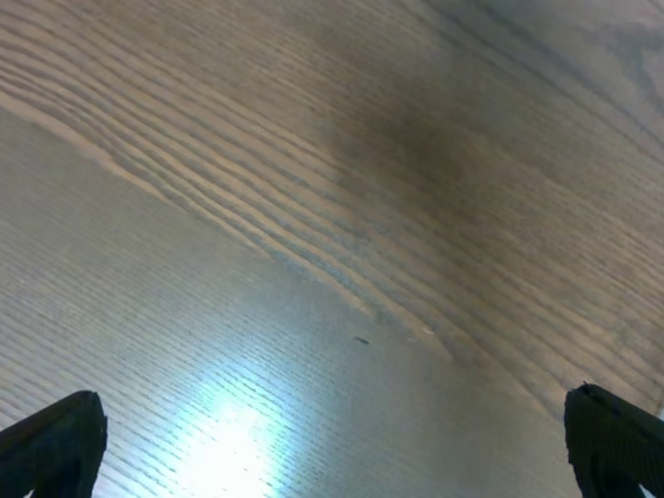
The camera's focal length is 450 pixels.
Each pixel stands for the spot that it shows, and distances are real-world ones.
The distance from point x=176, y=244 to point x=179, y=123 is 8.1 cm.
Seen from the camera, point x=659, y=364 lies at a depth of 29.9 cm.
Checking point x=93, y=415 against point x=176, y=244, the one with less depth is point x=93, y=415.
